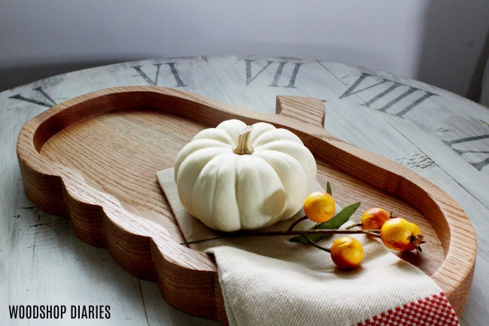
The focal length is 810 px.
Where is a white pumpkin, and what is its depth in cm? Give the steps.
Location: (244, 175)
Opposite edges: (176, 180), (316, 168)
Apparent size = sqrt((316 - 176)**2 + (180 - 168)**2) = 141 px
True size ~ 11.5 cm
Distance from the camera = focal length * true size / apparent size = 810 * 11.5 / 141 = 66.1 cm
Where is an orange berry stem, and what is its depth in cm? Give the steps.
Location: (287, 233)
Opposite edges: (180, 244), (376, 230)
Apparent size = sqrt((376 - 180)**2 + (244 - 230)**2) = 196 px
True size ~ 16.0 cm
Distance from the camera = focal length * true size / apparent size = 810 * 16.0 / 196 = 66.1 cm
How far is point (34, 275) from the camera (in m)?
0.661
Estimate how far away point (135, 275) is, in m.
0.664
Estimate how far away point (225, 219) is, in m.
0.648
